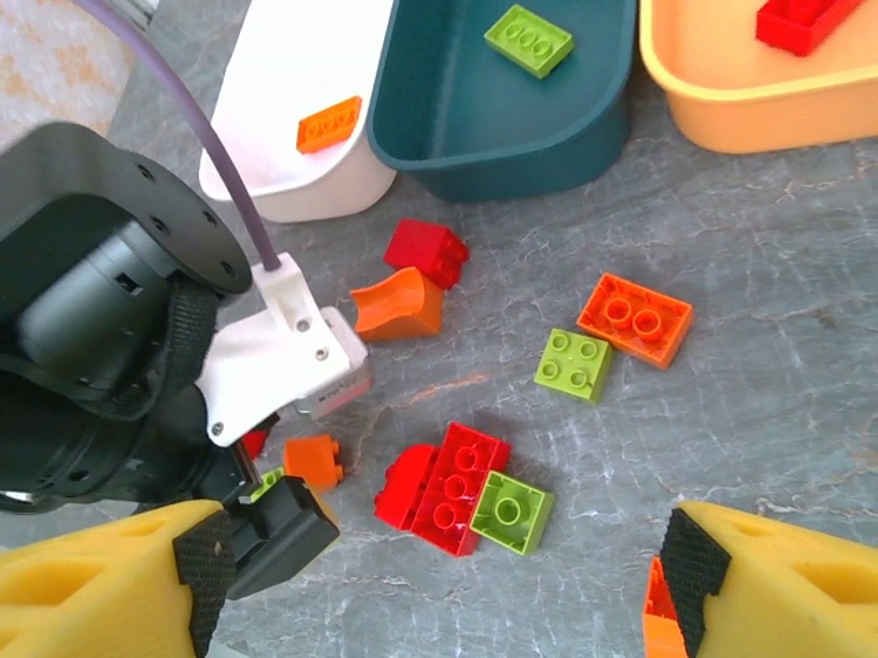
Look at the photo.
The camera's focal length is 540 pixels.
From the camera's view, which side of the gripper is the lime square at (574, 363) not on, left or right?
A. left
B. right
A

Of two statements, 'the lime square at (574, 363) is left of the centre' and 'the lime square at (574, 363) is right of the centre', which is false, the first or the second?
A. the second
B. the first
B

Is the orange plate at (635, 318) more or less of a hazard to an arm working on the left side of the view than to one on the right?
A. more
B. less
B

